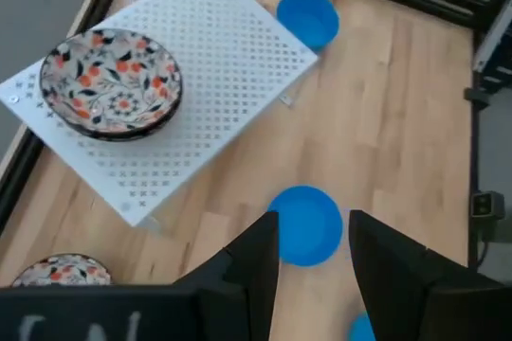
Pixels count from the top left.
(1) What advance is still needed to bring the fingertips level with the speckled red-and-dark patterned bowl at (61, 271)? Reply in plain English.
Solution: The forward distance from the fingertips along the tool axis to the speckled red-and-dark patterned bowl at (61, 271) is 23.0 centimetres.
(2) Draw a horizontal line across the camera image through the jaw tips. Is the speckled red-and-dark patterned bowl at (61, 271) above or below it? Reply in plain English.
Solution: In the camera image, the speckled red-and-dark patterned bowl at (61, 271) is below the jaw tips.
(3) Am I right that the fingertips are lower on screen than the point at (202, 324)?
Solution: No.
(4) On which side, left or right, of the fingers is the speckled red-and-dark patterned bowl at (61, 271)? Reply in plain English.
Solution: Measured against the claw, the speckled red-and-dark patterned bowl at (61, 271) lies left.
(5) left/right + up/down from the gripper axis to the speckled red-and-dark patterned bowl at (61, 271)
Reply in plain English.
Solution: Aligning the claw with the speckled red-and-dark patterned bowl at (61, 271) in the end effector's frame takes 30.7 centimetres left and 19.9 centimetres down.
